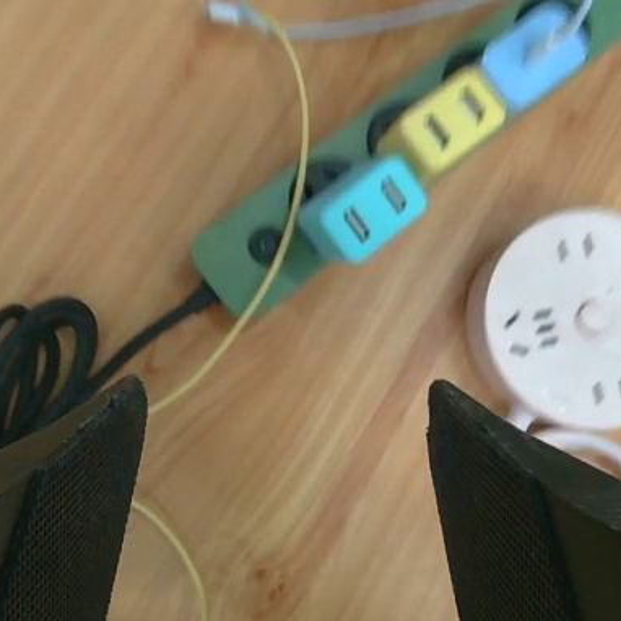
1. Fingers open to 6.2 centimetres. Is the yellow socket block at [451, 121] too wide for them? (Y/N)
N.
2. In which direction, left or right, would the yellow socket block at [451, 121] need to slide to be horizontally centred in this wrist-camera image?
Left.
3. With respect to the image's vertical axis, is the yellow socket block at [451, 121] displaced down or up from the green power strip?
Up.
4. If the robot picked up the green power strip, would it need to carry it left or right to reach the yellow socket block at [451, 121]?
Right.
